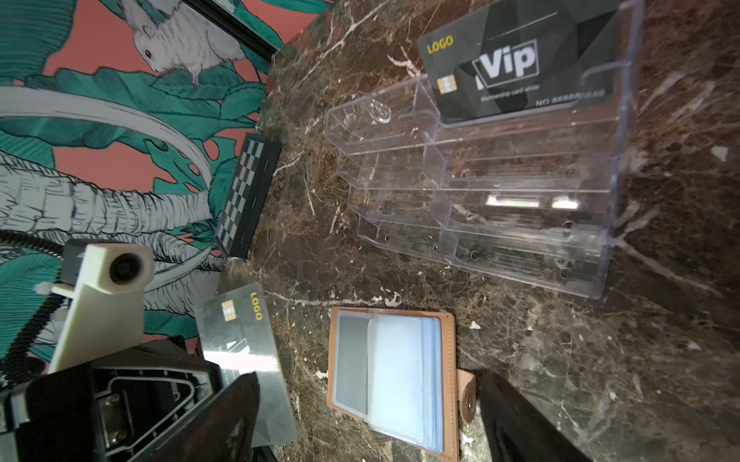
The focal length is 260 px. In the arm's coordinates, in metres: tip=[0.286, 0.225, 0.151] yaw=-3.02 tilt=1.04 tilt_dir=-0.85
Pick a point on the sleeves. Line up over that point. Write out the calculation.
Sleeves: pixel (396, 360)
Going straight down, the gripper lands at: (499, 360)
Gap right in the image ≈ -0.088 m
Gap up in the image ≈ -0.006 m
Image right, in the arm's axes = (cos(yaw), sin(yaw)) = (cos(-3.02), sin(-3.02)) = (-0.993, -0.121)
Image up, in the arm's axes = (-sin(yaw), cos(yaw)) = (0.121, -0.993)
Move = gap right × image right + gap up × image up = -0.088 × (-0.993, -0.121) + (-0.006) × (0.121, -0.993) = (0.087, 0.017) m
Target = tip + move = (0.286, 0.225) + (0.087, 0.017) = (0.373, 0.242) m
Length of the move = √(0.087² + 0.017²) = 0.089 m
Lined up before the move (within 0.02 m)? 0.089 ≥ 0.02, so no
